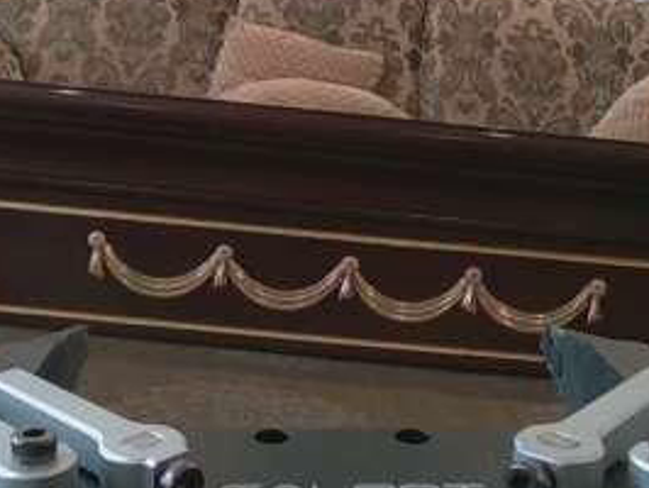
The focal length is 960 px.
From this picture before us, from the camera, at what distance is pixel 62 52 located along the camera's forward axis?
2.573 meters

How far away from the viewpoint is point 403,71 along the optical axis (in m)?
2.686

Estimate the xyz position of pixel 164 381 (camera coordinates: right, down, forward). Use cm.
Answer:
(-30.0, 25.3, 181.2)

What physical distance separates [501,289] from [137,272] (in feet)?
1.055

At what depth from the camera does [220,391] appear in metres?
1.800

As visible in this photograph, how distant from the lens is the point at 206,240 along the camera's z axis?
842 mm

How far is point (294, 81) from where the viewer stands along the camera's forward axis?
7.224 feet

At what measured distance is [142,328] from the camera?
85.4 centimetres

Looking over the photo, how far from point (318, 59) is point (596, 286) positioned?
1813 mm

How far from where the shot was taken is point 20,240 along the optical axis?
32.73 inches

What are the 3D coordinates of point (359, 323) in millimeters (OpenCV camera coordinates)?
(30, 68, 867)

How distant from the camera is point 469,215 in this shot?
2.788 ft

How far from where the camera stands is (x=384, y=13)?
268.7 centimetres

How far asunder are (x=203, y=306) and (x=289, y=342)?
83mm

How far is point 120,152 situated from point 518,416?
3.893 ft

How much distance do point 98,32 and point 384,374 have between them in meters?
1.257

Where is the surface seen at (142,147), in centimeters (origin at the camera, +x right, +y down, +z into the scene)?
(-15.7, -8.4, 81.5)

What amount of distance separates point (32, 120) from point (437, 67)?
78.70 inches
